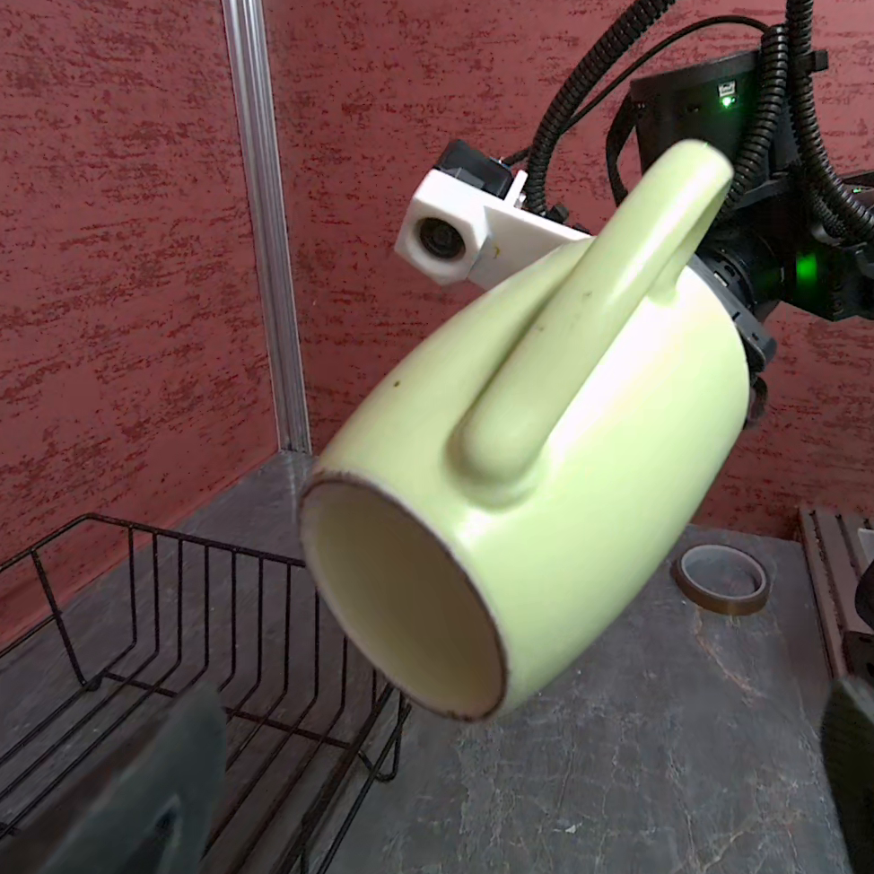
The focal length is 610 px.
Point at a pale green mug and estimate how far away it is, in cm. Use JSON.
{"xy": [512, 478], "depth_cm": 11.2}
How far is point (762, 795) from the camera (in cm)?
42.5
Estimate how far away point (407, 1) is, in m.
0.717
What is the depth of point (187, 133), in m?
0.714
